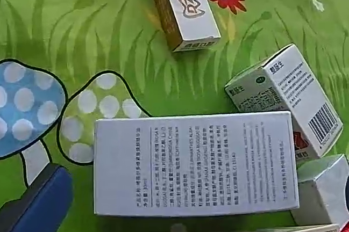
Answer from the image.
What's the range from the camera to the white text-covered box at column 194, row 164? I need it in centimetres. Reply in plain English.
The white text-covered box at column 194, row 164 appears at a camera distance of 12.7 cm.
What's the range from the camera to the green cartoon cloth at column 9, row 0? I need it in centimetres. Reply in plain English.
The green cartoon cloth at column 9, row 0 appears at a camera distance of 15.4 cm.
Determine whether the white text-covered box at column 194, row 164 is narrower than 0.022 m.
No.
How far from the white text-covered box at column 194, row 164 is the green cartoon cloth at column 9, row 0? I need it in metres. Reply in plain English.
The estimated distance from the white text-covered box at column 194, row 164 to the green cartoon cloth at column 9, row 0 is 0.130 m.
